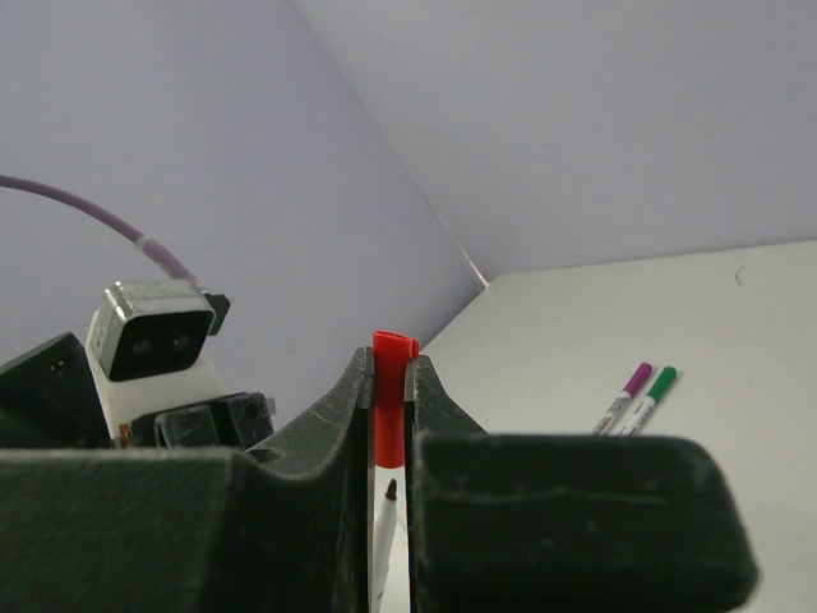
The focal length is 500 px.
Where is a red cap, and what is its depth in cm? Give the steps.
Position in the image: (396, 350)
Endpoints: (395, 333), (395, 468)
Apparent size = 468 - 333 = 135 px
Real size ≈ 4.0 cm
Depth = focal length · real size / apparent size = 500 · 4.0 / 135 = 14.8 cm
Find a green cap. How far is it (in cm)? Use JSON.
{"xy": [668, 376], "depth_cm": 47.7}
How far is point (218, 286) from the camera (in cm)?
78.6
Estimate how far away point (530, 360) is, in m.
0.657
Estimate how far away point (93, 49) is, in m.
0.708
